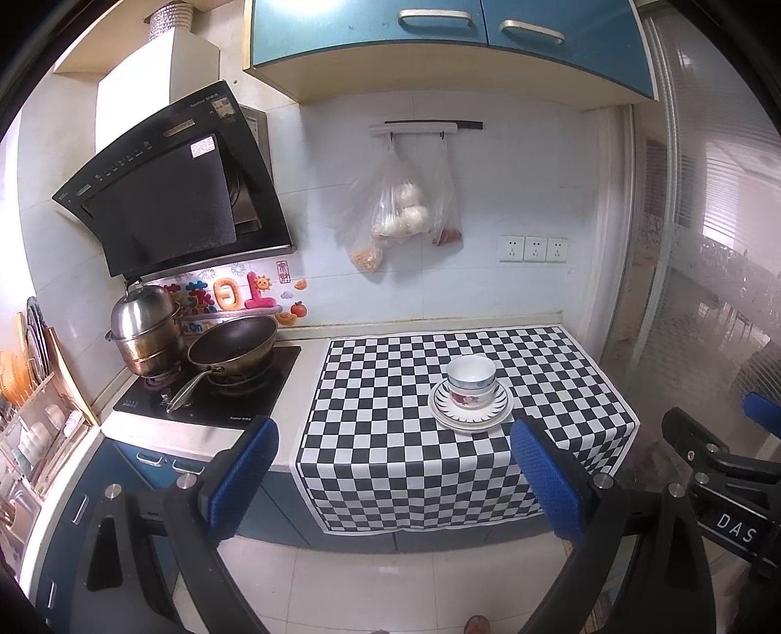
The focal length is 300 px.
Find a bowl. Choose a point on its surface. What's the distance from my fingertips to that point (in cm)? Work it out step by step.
Where the fingertips would meet: at (392, 408), depth ≈ 13.1 cm
Bowl: at (470, 370), depth ≈ 66.3 cm
Forward = object depth - fingertip depth = 66.3 - 13.1 = 53.2 cm
Right of the fingertips ≈ 17.5 cm
Down from the fingertips ≈ 5.8 cm
Total distance = √(forward² + right² + down²) = √(53.2² + 17.5² + 5.8²) = 56.3 cm
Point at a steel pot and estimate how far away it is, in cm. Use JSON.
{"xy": [145, 331], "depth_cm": 72.4}
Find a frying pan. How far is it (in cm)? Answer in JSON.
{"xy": [234, 346], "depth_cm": 88.3}
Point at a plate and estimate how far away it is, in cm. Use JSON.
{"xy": [470, 421], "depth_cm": 64.2}
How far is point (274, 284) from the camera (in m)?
0.99
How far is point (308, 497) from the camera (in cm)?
63.7
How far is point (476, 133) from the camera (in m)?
0.74
